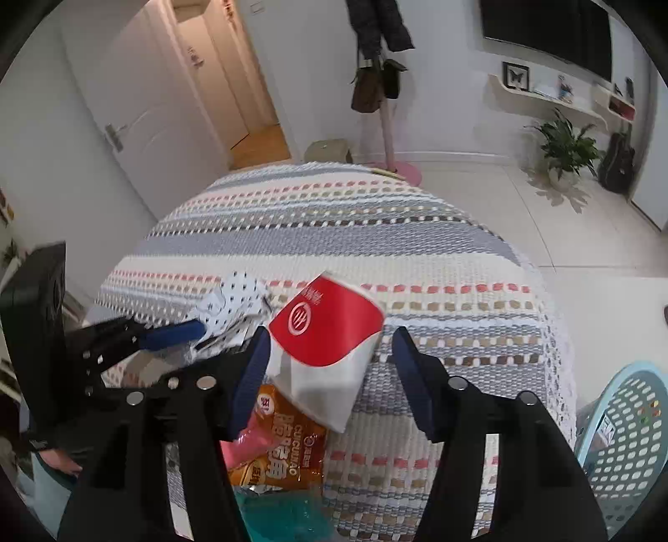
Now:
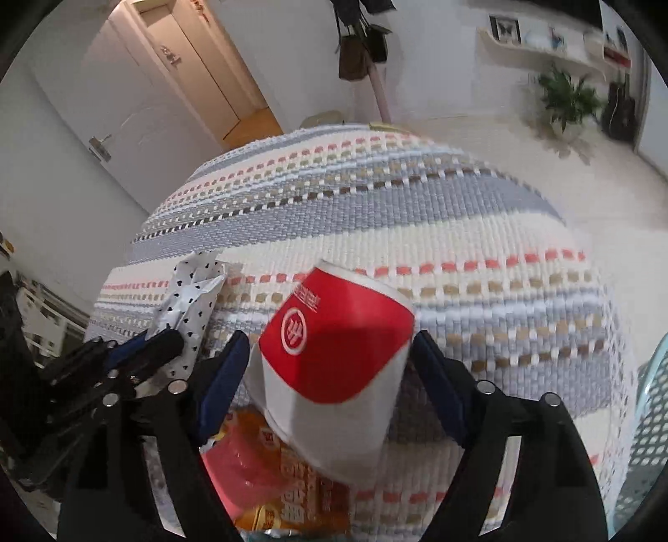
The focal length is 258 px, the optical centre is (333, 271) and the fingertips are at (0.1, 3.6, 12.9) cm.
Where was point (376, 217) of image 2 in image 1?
[366, 246]
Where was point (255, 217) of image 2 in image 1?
[269, 234]
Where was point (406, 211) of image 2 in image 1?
[389, 244]
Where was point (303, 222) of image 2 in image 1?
[309, 243]
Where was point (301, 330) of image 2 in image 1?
[305, 317]
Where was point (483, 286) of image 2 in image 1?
[440, 305]
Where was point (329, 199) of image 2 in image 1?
[331, 228]
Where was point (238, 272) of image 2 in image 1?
[252, 275]
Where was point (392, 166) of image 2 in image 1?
[384, 208]
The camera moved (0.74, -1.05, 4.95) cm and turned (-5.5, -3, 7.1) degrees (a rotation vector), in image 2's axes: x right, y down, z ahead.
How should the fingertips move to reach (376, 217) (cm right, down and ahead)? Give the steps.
In image 1: (366, 246)
Lens distortion: small
With the camera's turn undone = (366, 246) rotated by (5.5, 3, -7.1) degrees = (375, 216)
Shift in x = 375 - 376 = -1 px, too small to triangulate
Estimated depth ≈ 16.3 cm
Right of the camera = (x - centre x) · depth / focal length = (376 - 333) · 16.3 / 258 = 2.7 cm
Down from the camera = (y - centre y) · depth / focal length = (217 - 271) · 16.3 / 258 = -3.4 cm
Offset = (right, down, depth) - fingertips = (2.7, -3.4, 16.3) - (0.1, 3.6, 12.9) = (2.6, -7.0, 3.4) cm
Is that point where the fingertips would close? no
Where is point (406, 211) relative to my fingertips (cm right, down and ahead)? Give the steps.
In image 1: (389, 244)
Lens distortion: small
With the camera's turn undone = (389, 244) rotated by (5.5, 3, -7.1) degrees = (399, 210)
Shift in x = 399 - 406 = -7 px, too small to triangulate
Estimated depth ≈ 15.8 cm
Right of the camera ≈ 4.6 cm
Down from the camera ≈ -3.9 cm
Offset = (right, down, depth) - fingertips = (4.6, -3.9, 15.8) - (0.1, 3.6, 12.9) = (4.5, -7.5, 2.9) cm
Is that point where the fingertips would close? no
